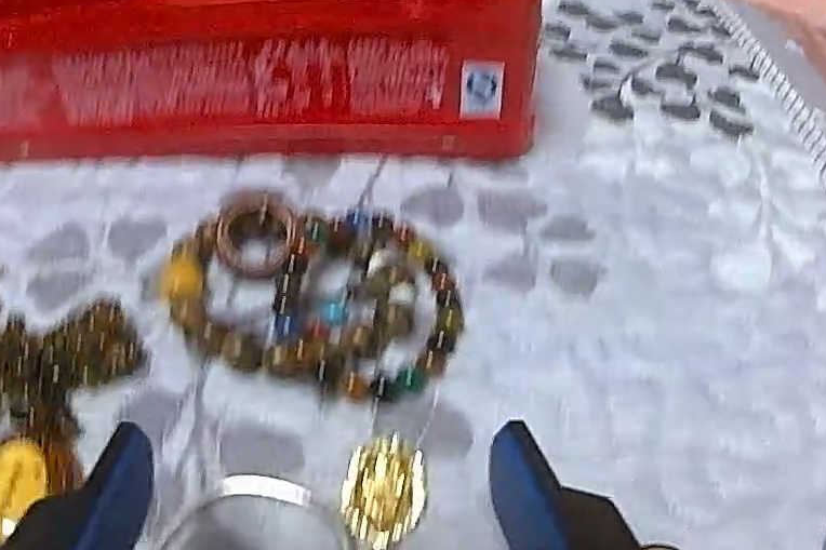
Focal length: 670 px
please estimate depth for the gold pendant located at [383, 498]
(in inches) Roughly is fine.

6 inches.

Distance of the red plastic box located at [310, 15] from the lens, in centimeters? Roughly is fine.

21 centimeters.

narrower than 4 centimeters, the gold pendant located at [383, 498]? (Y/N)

Y.

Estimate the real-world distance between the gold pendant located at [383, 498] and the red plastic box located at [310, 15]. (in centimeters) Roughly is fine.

16 centimeters.

